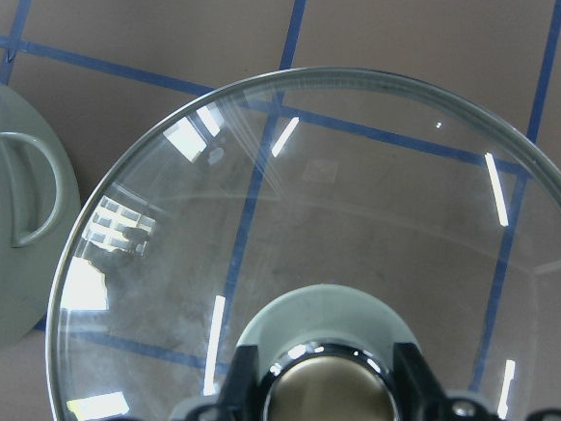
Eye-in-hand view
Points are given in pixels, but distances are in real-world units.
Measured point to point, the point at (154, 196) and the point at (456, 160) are 26 cm apart.
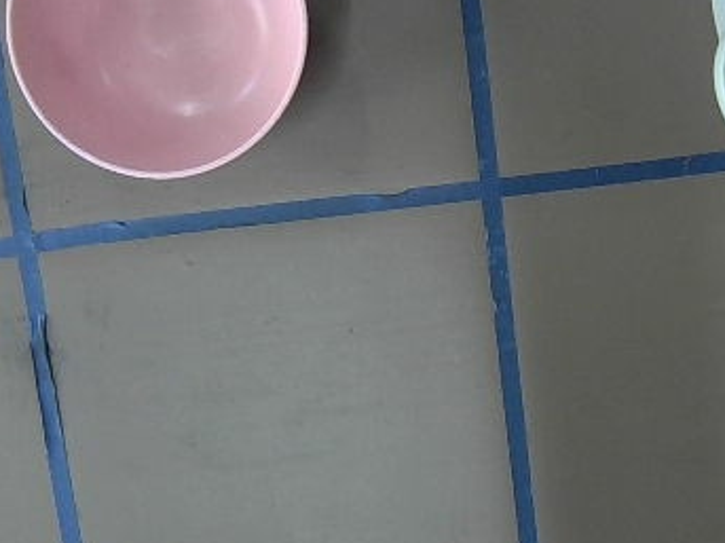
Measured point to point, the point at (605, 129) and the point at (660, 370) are 13 cm apart.
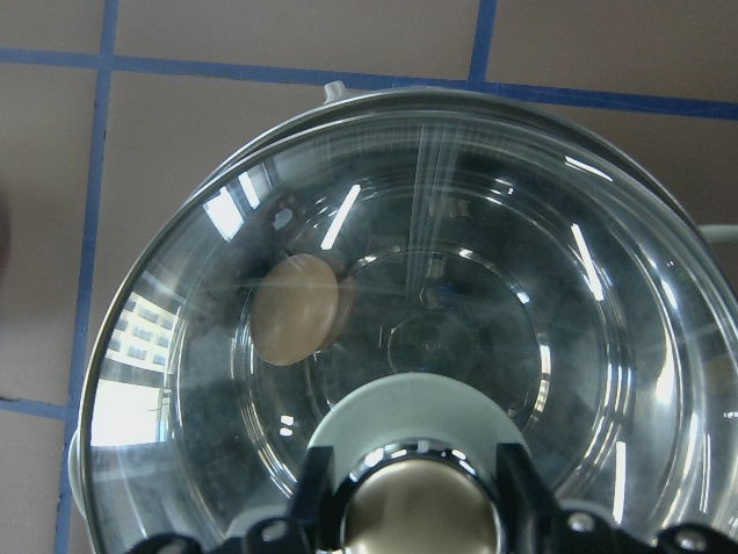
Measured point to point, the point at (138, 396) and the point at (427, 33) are 26 cm apart.
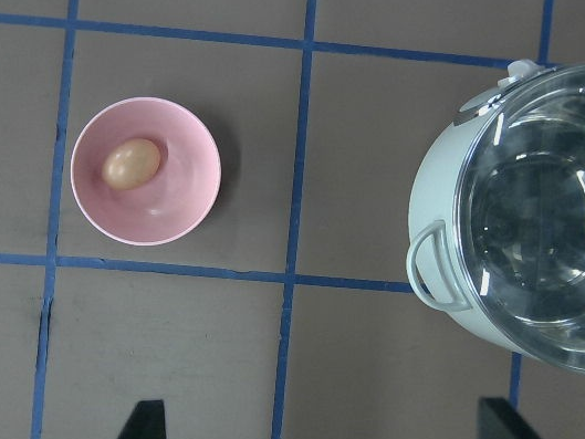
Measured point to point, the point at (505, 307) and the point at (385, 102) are 24 cm apart.
